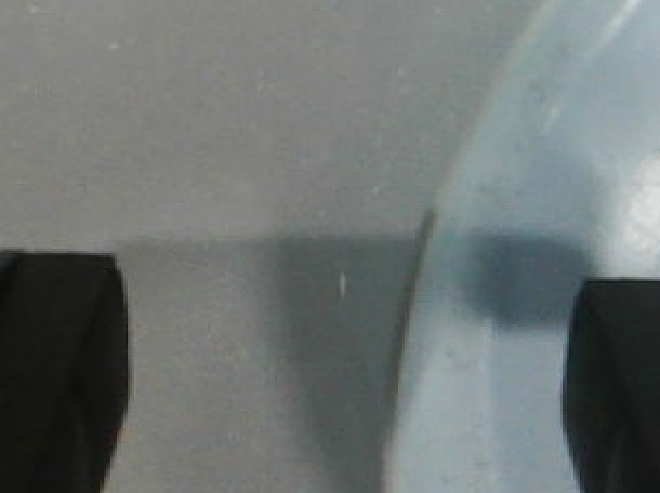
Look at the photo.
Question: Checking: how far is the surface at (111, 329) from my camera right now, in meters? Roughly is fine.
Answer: 0.11 meters, roughly.

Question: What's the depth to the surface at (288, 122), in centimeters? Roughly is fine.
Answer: 13 centimeters from the camera.

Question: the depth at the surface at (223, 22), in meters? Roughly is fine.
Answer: I'd estimate 0.12 meters.

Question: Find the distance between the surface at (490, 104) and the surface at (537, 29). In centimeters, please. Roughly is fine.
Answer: It comes to 1 centimeter.

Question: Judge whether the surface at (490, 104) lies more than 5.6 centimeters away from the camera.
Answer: yes

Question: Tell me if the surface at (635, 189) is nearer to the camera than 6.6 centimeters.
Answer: no

